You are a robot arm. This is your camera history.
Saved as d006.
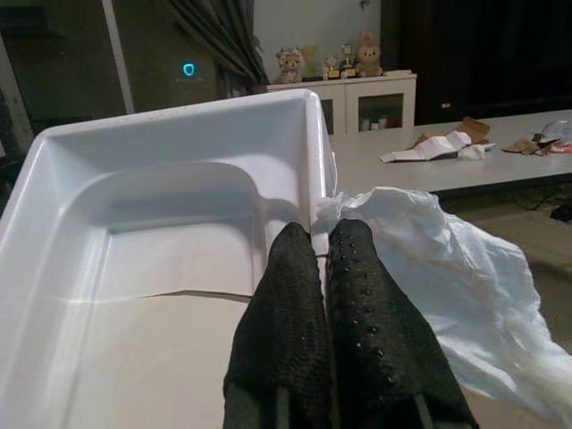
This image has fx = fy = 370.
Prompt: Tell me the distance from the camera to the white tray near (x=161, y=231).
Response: Depth: 137 mm.

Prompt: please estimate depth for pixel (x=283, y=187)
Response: It's 119 mm away.

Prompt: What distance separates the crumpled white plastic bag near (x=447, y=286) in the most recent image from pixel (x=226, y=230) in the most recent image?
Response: approx 75 mm

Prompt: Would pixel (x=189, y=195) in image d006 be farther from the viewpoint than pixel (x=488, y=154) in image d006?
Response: Nope

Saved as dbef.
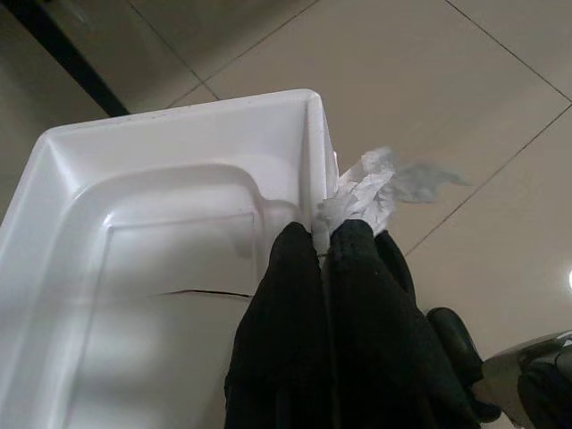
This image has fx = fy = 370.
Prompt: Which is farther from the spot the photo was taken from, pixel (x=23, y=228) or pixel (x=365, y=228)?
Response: Pixel (x=23, y=228) is more distant.

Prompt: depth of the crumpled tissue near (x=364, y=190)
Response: Looks like 99 mm.

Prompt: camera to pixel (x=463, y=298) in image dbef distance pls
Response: Its depth is about 626 mm.

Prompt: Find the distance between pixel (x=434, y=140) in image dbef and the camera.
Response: Approximately 703 mm.

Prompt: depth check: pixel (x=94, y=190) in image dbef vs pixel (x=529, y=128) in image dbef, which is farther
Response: It would be pixel (x=529, y=128) in image dbef.

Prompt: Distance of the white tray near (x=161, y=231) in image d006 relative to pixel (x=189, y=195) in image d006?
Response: My estimate is 19 mm.

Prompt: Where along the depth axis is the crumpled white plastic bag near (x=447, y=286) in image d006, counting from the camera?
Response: Close to 102 mm.

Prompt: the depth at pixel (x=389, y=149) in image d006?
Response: I'd estimate 965 mm.

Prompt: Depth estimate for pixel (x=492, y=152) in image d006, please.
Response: It's 868 mm away.

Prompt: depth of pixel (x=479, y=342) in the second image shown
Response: It's 611 mm away.

